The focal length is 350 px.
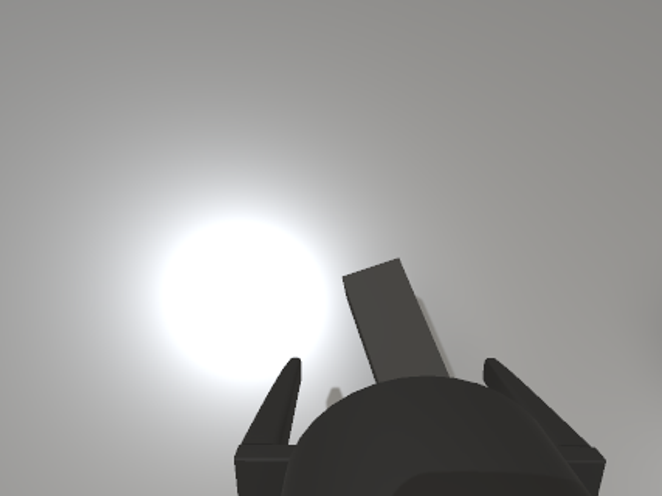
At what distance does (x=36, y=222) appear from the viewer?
25.6 cm

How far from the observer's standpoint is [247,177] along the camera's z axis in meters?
0.254

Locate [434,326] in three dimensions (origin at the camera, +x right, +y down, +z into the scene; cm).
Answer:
(6.0, 4.6, 20.1)

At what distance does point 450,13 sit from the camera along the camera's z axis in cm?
30.1

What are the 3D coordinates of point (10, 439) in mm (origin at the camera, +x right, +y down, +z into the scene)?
(-180, 108, 200)

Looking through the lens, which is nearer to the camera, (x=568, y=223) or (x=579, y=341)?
(x=579, y=341)

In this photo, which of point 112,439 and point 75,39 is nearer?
point 112,439

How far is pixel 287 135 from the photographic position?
0.266 m

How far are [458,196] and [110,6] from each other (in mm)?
370

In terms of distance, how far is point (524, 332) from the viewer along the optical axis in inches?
7.66

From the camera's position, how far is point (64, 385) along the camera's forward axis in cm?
20.9

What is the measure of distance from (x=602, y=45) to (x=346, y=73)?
0.657 ft

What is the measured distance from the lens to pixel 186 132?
10.88 inches

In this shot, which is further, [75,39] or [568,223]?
[75,39]

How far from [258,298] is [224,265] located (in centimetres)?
3.3

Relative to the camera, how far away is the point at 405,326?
0.161 m

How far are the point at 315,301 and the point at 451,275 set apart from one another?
0.085m
